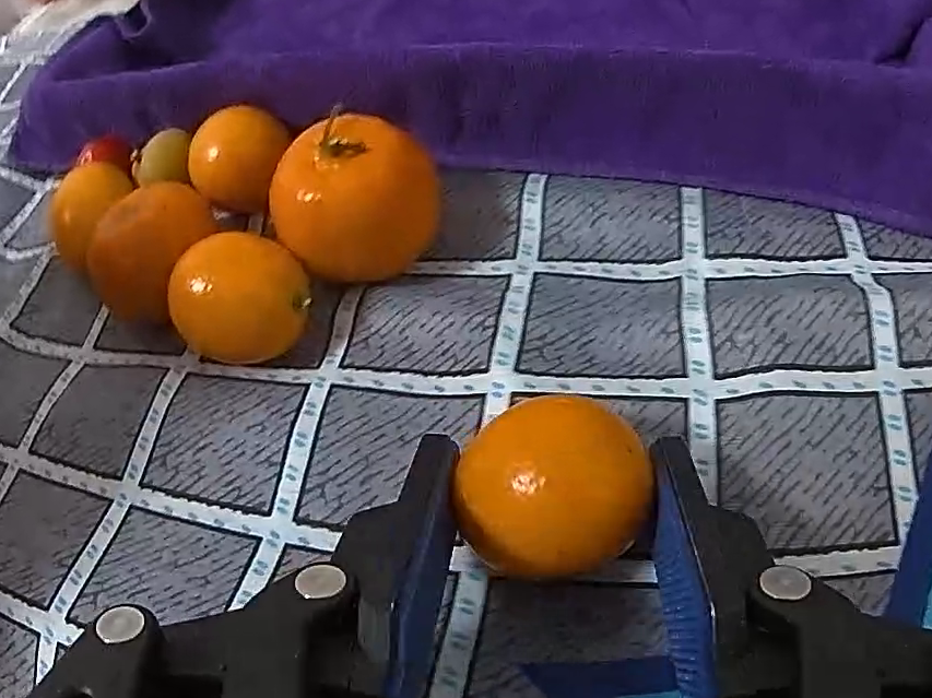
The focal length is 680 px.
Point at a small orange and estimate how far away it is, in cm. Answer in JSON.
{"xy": [554, 485], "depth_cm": 9.8}
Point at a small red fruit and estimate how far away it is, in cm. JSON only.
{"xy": [105, 150], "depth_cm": 19.8}
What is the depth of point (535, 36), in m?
0.240
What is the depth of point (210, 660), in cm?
6.3
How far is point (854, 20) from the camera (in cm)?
22.3
